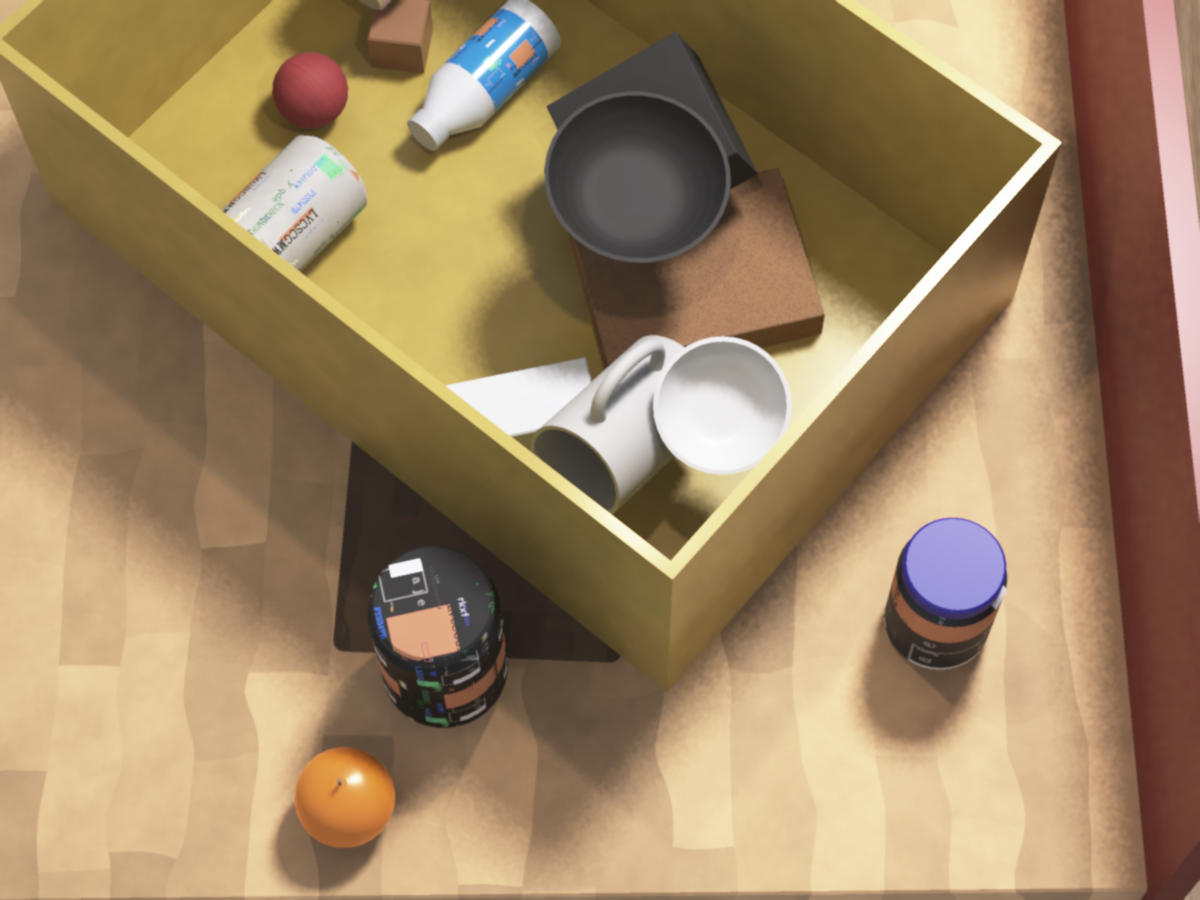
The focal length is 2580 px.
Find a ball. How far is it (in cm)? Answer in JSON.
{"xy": [310, 90], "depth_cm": 190.6}
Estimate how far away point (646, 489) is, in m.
1.833
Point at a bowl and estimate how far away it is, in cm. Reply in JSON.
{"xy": [637, 177], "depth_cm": 180.1}
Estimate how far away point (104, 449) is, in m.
1.852
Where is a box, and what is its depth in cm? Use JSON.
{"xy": [711, 281], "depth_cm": 186.2}
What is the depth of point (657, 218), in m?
1.792
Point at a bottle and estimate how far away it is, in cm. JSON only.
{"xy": [485, 72], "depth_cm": 191.3}
